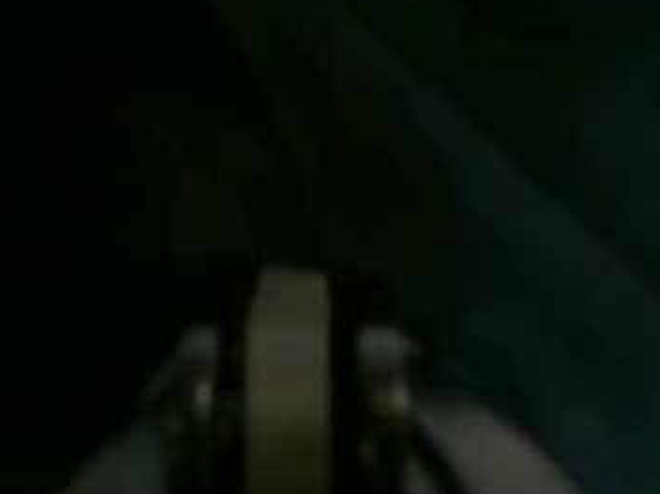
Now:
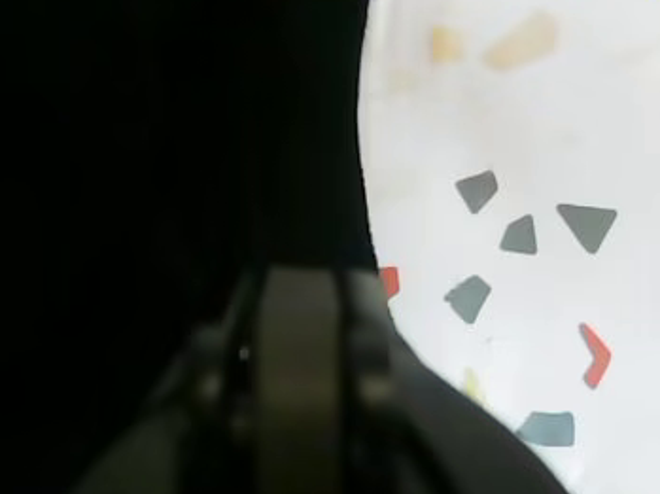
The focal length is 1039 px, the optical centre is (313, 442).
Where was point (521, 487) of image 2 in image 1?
on the gripper
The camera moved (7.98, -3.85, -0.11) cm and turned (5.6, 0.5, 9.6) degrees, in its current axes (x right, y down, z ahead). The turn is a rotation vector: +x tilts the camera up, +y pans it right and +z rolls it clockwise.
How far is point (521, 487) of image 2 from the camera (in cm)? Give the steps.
Same point in image 1: it moves with the camera, so can't triangulate
Estimated depth ≈ 8.6 cm
